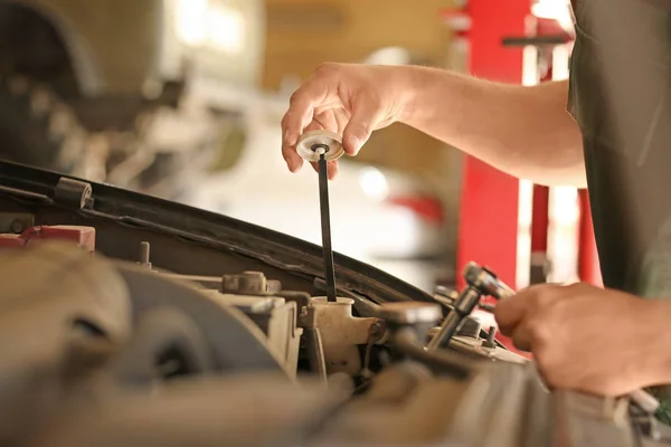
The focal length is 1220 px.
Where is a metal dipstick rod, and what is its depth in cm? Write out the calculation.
Location: (325, 221)
Endpoints: (320, 144), (331, 302)
Span in the image = sqrt((331 - 320)^2 + (302 - 144)^2) = 158 px
Real span ≈ 17.0 cm
Distance = focal length * real span / span in the image = 1220 * 17.0 / 158 = 131.3 cm
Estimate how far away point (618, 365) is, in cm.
112.1
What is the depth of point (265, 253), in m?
1.395
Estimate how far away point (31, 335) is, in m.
0.921
